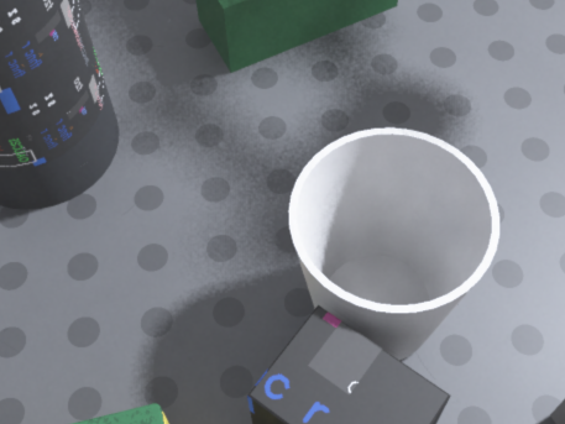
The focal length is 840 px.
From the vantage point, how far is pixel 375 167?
374mm

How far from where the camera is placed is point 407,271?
0.425m

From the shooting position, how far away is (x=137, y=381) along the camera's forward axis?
15.95 inches

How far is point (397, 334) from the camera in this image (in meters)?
0.350

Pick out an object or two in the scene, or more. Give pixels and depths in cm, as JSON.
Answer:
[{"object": "cup", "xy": [392, 233], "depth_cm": 41.3}, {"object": "box", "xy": [343, 412], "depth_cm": 31.0}]

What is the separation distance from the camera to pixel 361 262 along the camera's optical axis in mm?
428

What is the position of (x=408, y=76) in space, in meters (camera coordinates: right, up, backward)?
(0.074, 0.080, -0.491)

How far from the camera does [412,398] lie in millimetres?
312

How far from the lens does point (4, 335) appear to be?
41.8cm

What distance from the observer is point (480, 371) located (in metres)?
0.404
